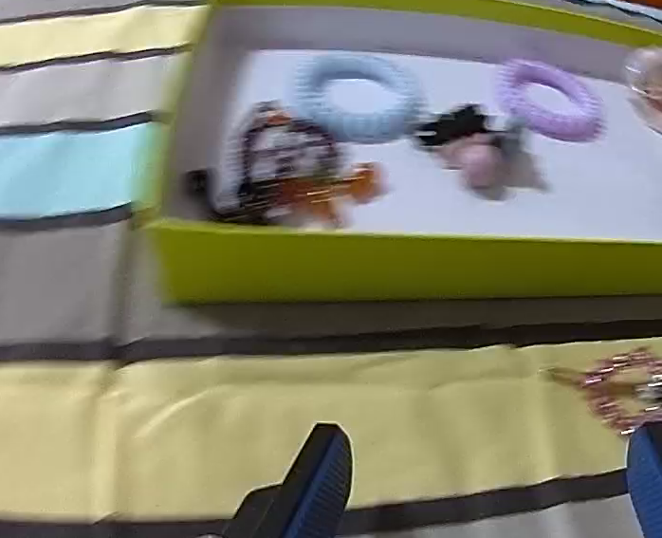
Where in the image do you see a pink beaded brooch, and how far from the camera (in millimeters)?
[650,391], 161 millimeters

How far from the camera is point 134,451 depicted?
14.3 cm

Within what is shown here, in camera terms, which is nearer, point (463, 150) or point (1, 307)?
point (1, 307)

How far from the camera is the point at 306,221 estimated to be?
19.0 cm

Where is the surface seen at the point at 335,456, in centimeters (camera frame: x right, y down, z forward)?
(0.0, 3.6, 10.9)

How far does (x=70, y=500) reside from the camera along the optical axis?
13.3cm

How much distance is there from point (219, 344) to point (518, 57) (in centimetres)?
20.4

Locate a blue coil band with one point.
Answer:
(358,96)

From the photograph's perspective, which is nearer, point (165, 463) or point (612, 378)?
point (165, 463)

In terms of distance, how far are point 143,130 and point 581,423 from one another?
189 millimetres

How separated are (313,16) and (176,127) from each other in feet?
0.337

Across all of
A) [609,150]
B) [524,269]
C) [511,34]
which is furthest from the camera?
[511,34]

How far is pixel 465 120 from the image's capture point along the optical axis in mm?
206

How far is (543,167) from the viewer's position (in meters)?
0.219

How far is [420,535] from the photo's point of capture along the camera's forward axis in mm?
134

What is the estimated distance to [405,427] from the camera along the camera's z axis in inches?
5.99

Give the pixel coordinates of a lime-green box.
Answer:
(496, 265)

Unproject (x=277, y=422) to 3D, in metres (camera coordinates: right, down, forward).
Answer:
(-0.015, 0.040, 0.151)

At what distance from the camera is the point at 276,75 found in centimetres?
24.3

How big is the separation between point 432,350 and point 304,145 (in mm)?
88
